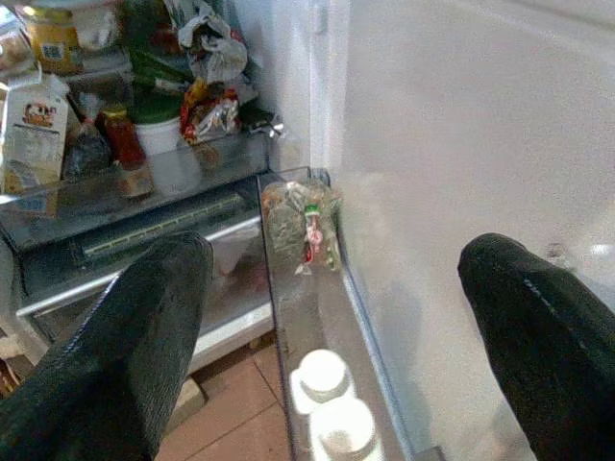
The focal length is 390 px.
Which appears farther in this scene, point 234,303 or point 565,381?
point 234,303

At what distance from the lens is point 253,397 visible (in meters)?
0.830

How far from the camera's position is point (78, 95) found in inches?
23.34

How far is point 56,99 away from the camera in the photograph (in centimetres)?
54.1

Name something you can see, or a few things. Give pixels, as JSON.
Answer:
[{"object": "low door bin", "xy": [289, 279]}]

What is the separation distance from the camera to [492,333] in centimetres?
8.7

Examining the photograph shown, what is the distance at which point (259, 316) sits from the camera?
84.6cm

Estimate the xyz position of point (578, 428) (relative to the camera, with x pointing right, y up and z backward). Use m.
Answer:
(0.044, -0.033, -0.063)

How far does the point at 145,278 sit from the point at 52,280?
641 mm

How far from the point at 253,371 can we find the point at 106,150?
548mm

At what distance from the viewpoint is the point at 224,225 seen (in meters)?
0.695

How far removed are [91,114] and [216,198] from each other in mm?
248

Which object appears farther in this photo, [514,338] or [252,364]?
[252,364]

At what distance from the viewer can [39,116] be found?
54.0 centimetres

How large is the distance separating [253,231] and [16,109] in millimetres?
382

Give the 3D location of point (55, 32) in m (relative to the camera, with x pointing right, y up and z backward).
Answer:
(-0.373, 0.284, -0.579)

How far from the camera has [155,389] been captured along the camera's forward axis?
6.8 cm

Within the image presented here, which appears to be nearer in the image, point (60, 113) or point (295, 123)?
point (60, 113)
